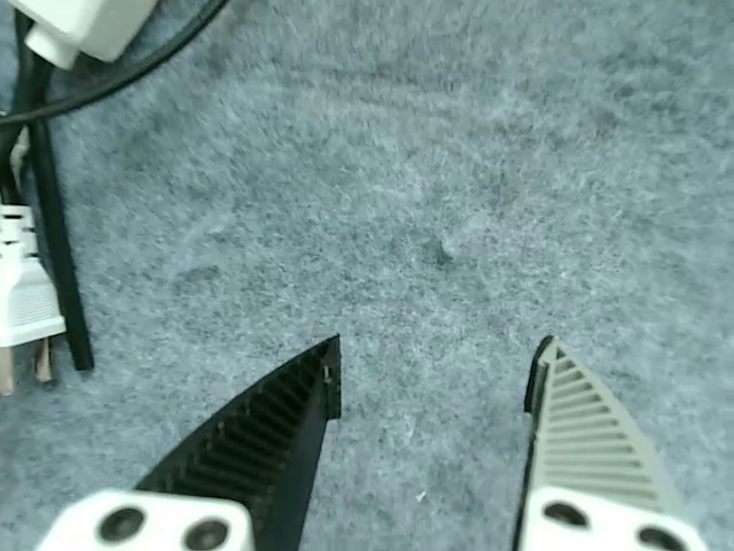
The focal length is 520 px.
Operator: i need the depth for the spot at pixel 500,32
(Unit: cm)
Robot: 13.0 centimetres
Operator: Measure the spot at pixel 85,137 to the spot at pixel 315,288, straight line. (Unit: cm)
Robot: 7.9 centimetres
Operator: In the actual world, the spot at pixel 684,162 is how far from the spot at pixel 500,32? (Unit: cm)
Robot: 5.5 centimetres
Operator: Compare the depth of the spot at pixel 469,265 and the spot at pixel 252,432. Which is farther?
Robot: the spot at pixel 469,265
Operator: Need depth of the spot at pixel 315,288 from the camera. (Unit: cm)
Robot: 14.5 centimetres
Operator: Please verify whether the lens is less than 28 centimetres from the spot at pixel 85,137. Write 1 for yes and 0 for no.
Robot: 1
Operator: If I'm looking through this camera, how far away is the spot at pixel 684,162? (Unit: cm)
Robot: 12.9 centimetres
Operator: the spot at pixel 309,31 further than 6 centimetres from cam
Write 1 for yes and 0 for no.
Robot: 1
